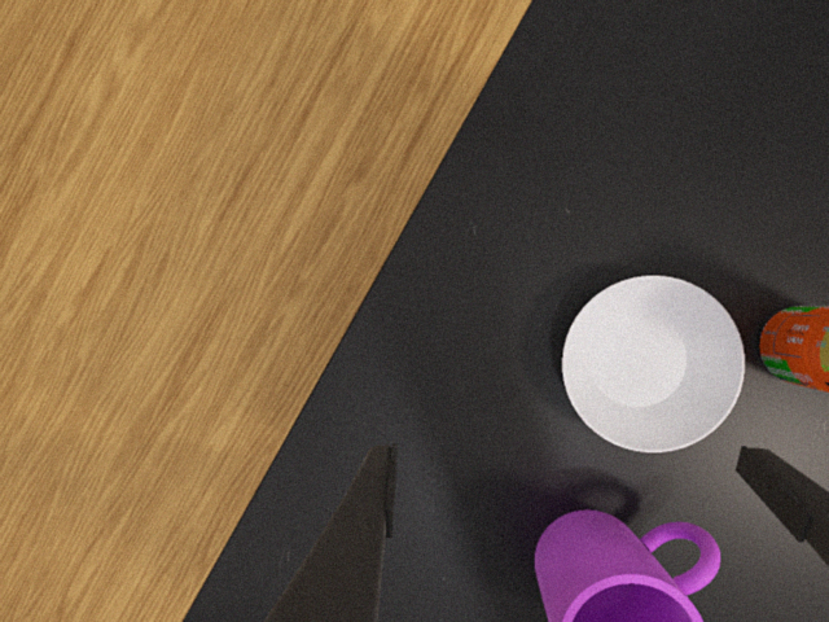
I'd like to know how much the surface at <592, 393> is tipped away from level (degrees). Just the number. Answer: 45
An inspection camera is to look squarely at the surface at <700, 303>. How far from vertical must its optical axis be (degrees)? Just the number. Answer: 53
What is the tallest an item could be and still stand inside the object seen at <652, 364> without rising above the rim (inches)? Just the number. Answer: 1.0
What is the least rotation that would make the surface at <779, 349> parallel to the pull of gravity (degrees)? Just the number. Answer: 0
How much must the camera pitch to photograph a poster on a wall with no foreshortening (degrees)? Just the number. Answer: 86
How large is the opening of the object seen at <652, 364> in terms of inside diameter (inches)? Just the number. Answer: 4.3
